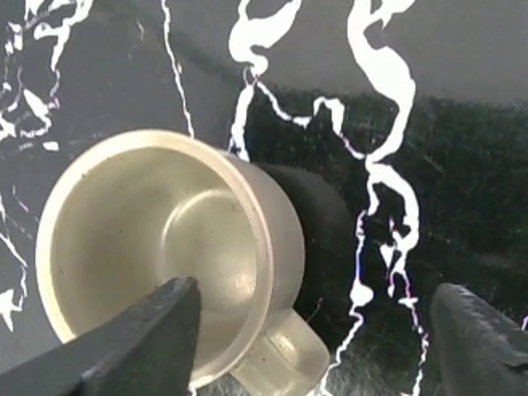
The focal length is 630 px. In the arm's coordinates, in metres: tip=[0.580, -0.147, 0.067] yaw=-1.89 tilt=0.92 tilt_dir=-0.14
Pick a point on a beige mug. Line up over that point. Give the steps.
Beige mug: pixel (153, 240)
Spot straight below the gripper: (354, 288)
Gap right in the image ≈ -0.063 m
Gap up in the image ≈ 0.014 m
Image right, in the arm's axes = (cos(yaw), sin(yaw)) = (cos(-1.89), sin(-1.89)) = (-0.314, -0.949)
Image up, in the arm's axes = (-sin(yaw), cos(yaw)) = (0.949, -0.314)
Move = gap right × image right + gap up × image up = -0.063 × (-0.314, -0.949) + 0.014 × (0.949, -0.314) = (0.033, 0.055) m
Goal = tip + move = (0.580, -0.147) + (0.033, 0.055) = (0.613, -0.092) m
Distance to move = √(0.033² + 0.055²) = 0.064 m
Already lined up (within 0.02 m)? 0.064 ≥ 0.02, so no
